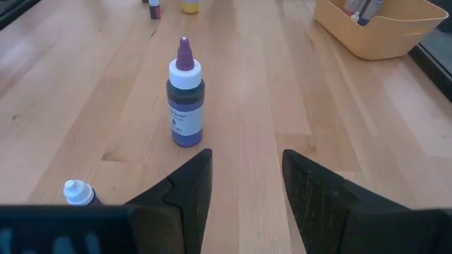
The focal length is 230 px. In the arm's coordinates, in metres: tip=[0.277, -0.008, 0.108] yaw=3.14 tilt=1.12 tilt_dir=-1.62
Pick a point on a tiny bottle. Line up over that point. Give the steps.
Tiny bottle: at (78, 192)
Going straight down, the gripper lands at: (224, 240)
Error right in the picture: about -0.113 m
Error up in the picture: about 0.019 m
Picture right, in the arm's axes = (cos(yaw), sin(yaw)) = (cos(3.14), sin(3.14)) = (-1.000, 0.002)
Picture up, in the arm's axes = (-sin(yaw), cos(yaw)) = (-0.002, -1.000)
Move = error right * picture right + error up * picture up = -0.113 * (-1.000, 0.002) + 0.019 * (-0.002, -1.000) = (0.113, -0.019) m
Goal = tip + move = (0.277, -0.008) + (0.113, -0.019) = (0.390, -0.027) m
Length of the move = sqrt(0.113^2 + (-0.019)^2) = 0.115 m
Lined up already (within 0.02 m)? 0.115 >= 0.02, so no
